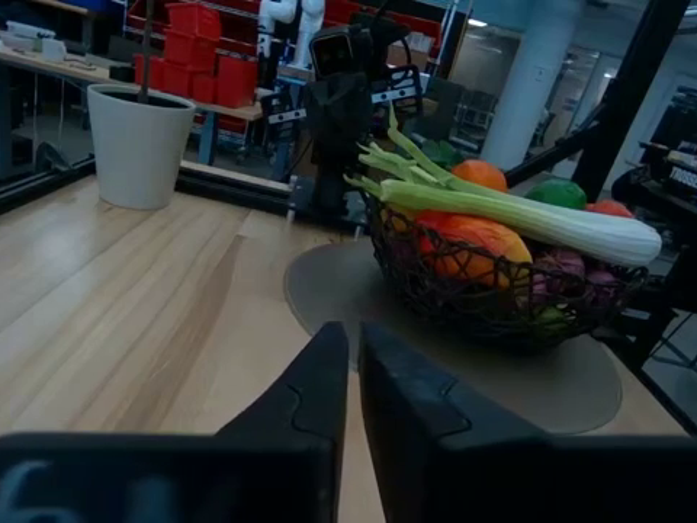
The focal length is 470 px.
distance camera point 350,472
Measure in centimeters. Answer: about 30.3 centimeters
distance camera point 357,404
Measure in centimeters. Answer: about 36.5 centimeters
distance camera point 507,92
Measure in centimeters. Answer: about 482.4 centimeters
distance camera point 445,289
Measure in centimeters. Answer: about 46.1 centimeters
